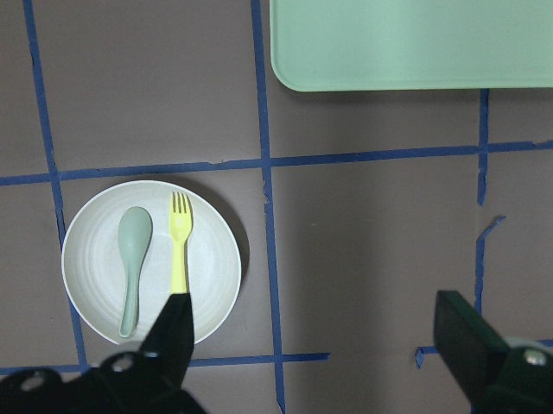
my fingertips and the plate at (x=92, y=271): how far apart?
roughly 15.2 inches
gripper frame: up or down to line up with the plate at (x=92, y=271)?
down
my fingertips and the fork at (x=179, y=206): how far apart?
roughly 12.6 inches
